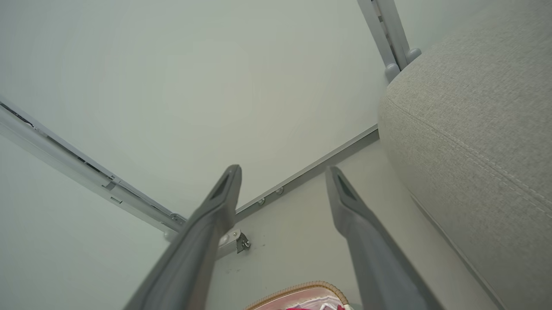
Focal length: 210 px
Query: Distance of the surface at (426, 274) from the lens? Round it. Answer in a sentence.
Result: Along the camera's viewing axis, the surface at (426, 274) is 0.42 metres out.
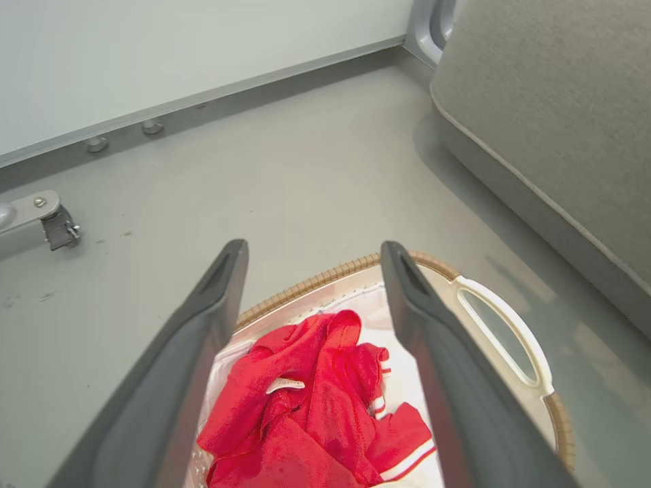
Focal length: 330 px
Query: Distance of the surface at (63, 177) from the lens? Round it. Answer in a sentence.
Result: Along the camera's viewing axis, the surface at (63, 177) is 0.53 metres out.
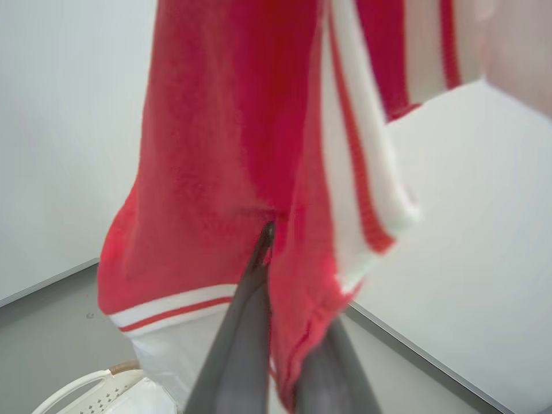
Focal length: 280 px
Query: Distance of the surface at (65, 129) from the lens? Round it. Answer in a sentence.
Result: Along the camera's viewing axis, the surface at (65, 129) is 0.45 metres out.
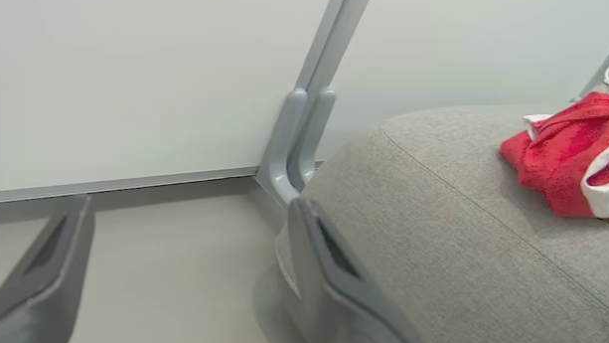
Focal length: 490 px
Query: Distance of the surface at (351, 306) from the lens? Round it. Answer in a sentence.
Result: Along the camera's viewing axis, the surface at (351, 306) is 0.08 metres out.
